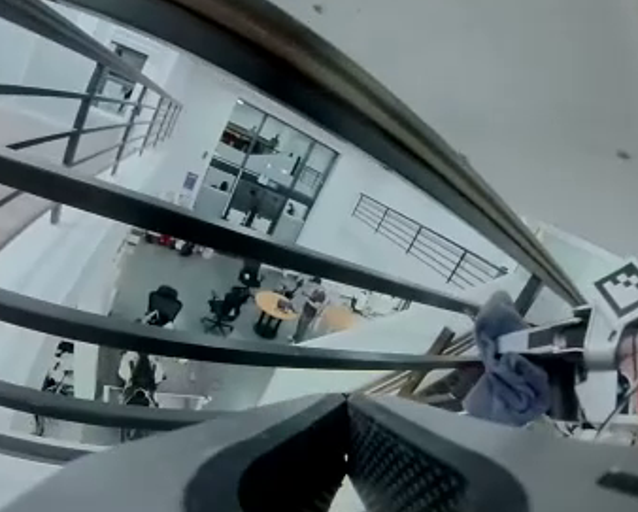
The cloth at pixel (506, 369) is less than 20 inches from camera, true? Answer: yes
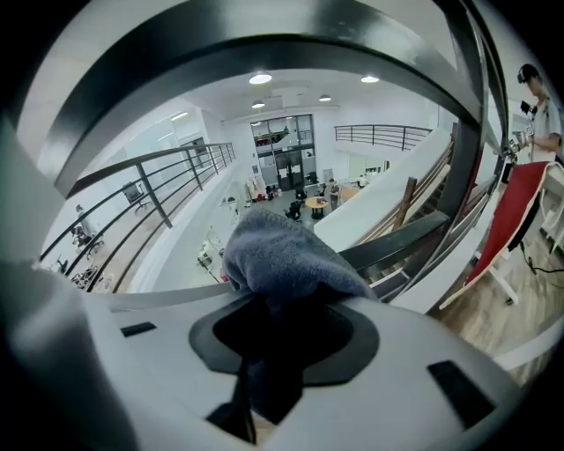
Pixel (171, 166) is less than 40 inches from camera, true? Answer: no
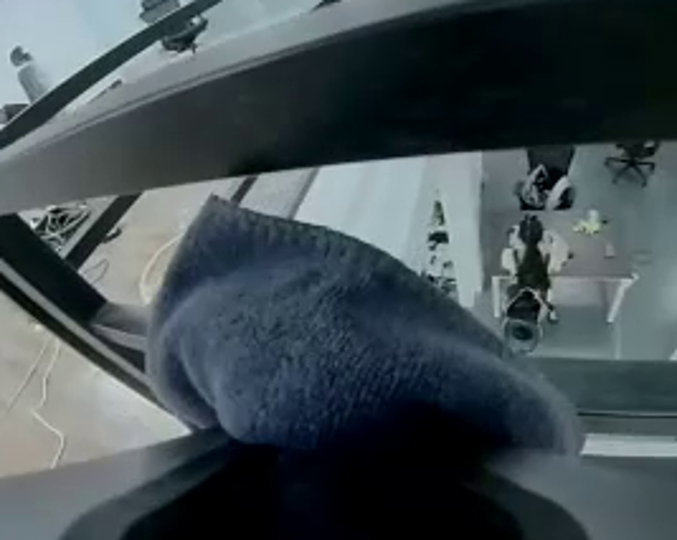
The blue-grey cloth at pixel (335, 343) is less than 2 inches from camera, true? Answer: no
